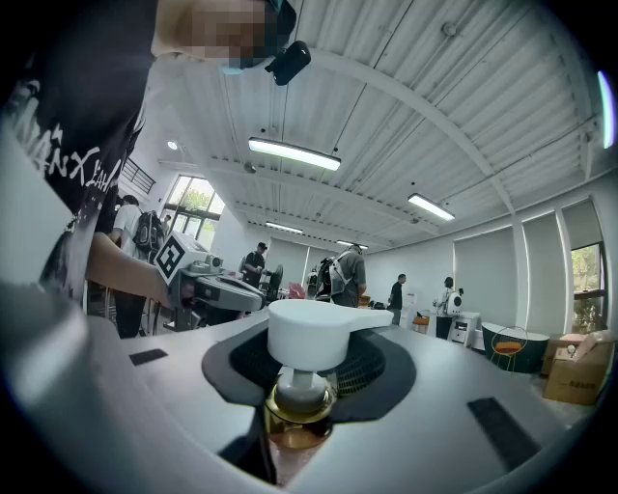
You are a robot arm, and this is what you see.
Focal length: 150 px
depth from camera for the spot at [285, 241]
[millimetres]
I'd say 5935 millimetres.
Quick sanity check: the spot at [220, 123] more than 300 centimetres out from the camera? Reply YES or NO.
NO
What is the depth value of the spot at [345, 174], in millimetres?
Approximately 2336 millimetres.
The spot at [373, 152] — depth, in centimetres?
Depth: 176.1 centimetres.
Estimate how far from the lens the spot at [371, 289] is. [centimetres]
I'd estimate 558.9 centimetres.
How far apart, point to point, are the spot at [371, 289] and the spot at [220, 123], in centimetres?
~661.6 centimetres
